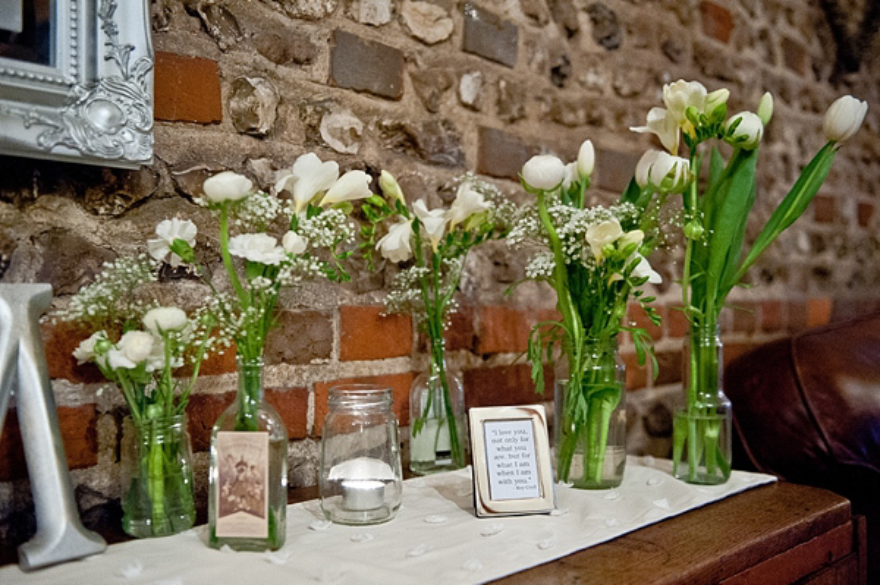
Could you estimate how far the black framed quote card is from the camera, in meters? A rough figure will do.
1.1 meters.
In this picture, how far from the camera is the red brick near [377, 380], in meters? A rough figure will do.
Maybe 1.3 meters.
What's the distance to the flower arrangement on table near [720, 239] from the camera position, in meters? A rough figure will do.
About 1.2 meters from the camera.
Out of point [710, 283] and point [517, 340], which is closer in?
Point [710, 283] is closer.
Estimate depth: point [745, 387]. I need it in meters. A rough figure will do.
It's 1.4 meters away.
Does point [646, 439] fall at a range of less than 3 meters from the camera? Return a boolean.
true
